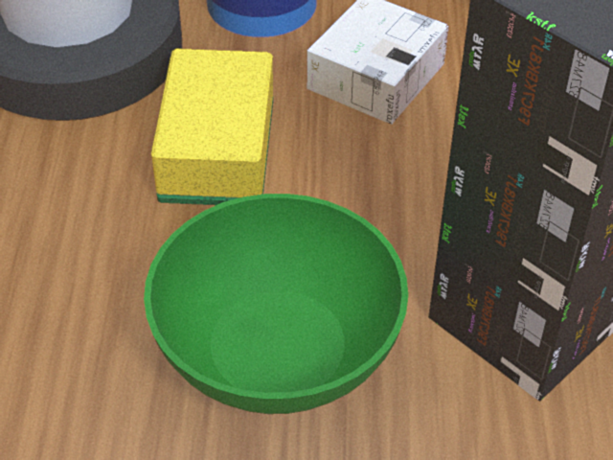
A string stretched from the sponge @ (214, 126) to pixel (150, 127) would measure 7 centimetres.
The direct distance between the box @ (376, 57) and the bowl @ (276, 302) works out to 17 centimetres.
The bowl @ (276, 302) has a depth from the camera of 58 centimetres.
The distance from pixel (49, 79) to pixel (425, 225) is 22 centimetres.
